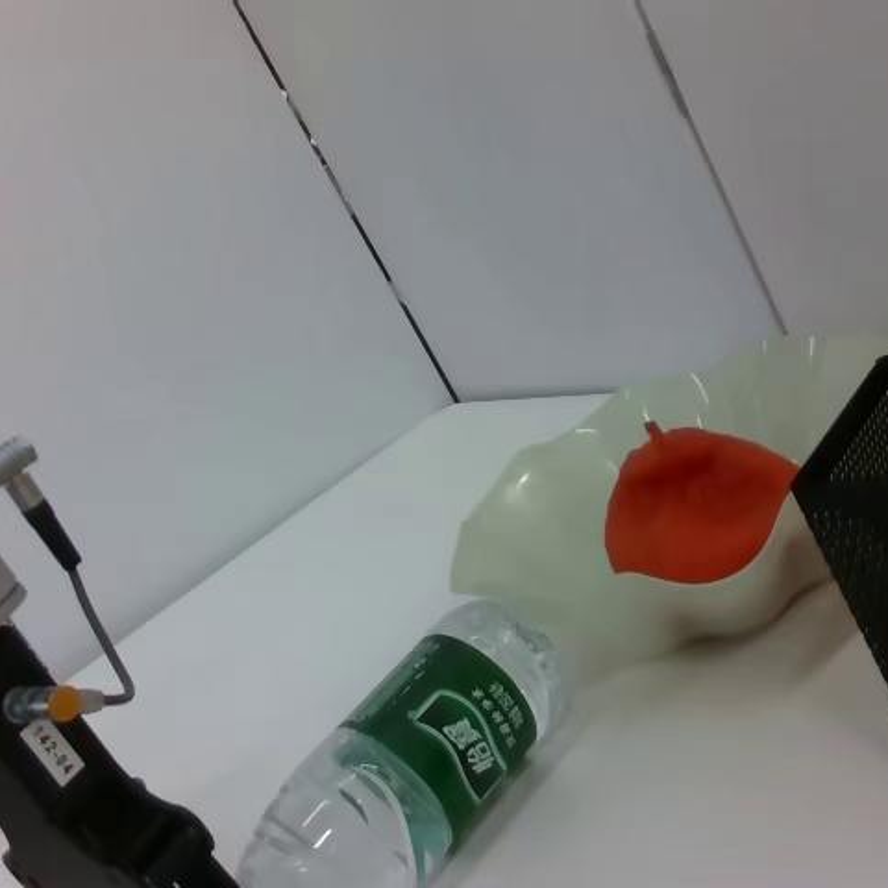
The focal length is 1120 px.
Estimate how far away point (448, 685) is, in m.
0.41
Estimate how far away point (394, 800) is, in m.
0.39
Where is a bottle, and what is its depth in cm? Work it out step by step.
Location: (372, 813)
Edge pixels: (345, 723), (472, 824)
Size in the image = √((472 - 345)² + (824 - 723)²) = 162 px
Actual size ≈ 5.8 cm
Depth = focal length · actual size / size in the image = 1120 · 5.8 / 162 = 40.1 cm
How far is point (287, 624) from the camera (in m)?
0.71
